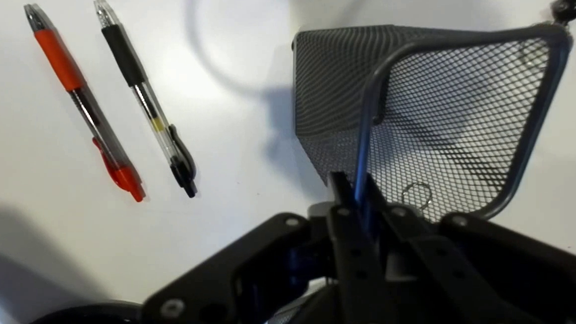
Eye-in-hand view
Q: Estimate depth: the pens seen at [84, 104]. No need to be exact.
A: approximately 24cm
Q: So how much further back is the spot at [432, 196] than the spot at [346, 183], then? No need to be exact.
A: approximately 13cm
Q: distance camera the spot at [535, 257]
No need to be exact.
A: approximately 10cm
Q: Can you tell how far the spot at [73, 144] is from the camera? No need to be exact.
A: approximately 26cm
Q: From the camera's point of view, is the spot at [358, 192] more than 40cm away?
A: no
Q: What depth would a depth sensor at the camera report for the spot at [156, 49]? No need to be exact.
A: approximately 24cm
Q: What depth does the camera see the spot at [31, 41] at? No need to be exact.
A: approximately 23cm
